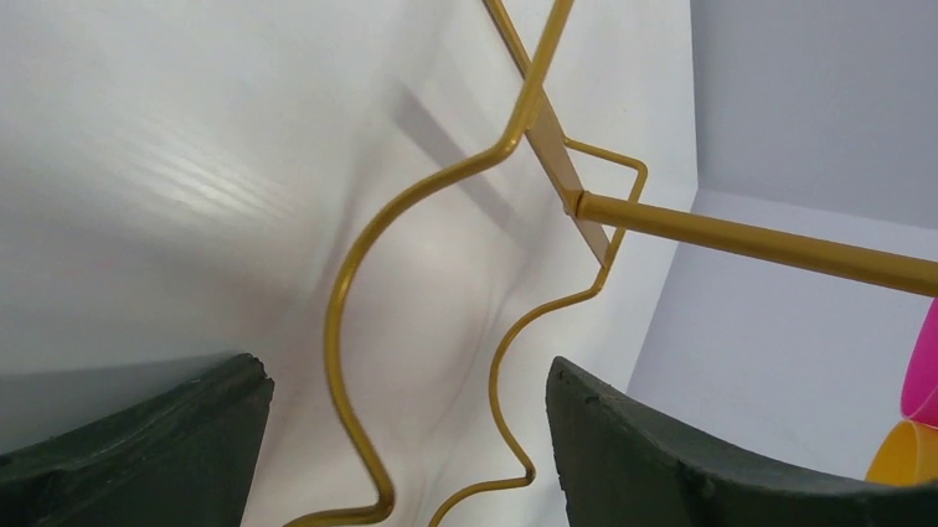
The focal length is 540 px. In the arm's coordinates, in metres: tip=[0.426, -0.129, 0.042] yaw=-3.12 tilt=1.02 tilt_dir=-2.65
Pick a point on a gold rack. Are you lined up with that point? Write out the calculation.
Gold rack: at (896, 272)
Spot straight below the gripper: (323, 331)
Offset right in the image ≈ 0.099 m
Offset up in the image ≈ 0.019 m
Image right, in the arm's axes = (cos(yaw), sin(yaw)) = (cos(-3.12), sin(-3.12)) = (-1.000, -0.022)
Image up, in the arm's axes = (-sin(yaw), cos(yaw)) = (0.022, -1.000)
Move = offset right × image right + offset up × image up = 0.099 × (-1.000, -0.022) + 0.019 × (0.022, -1.000) = (-0.099, -0.021) m
Goal = tip + move = (0.426, -0.129) + (-0.099, -0.021) = (0.327, -0.150) m
Length of the move = √((-0.099)² + (-0.021)²) = 0.101 m
Lined up (within 0.02 m)? 0.101 ≥ 0.02, so no
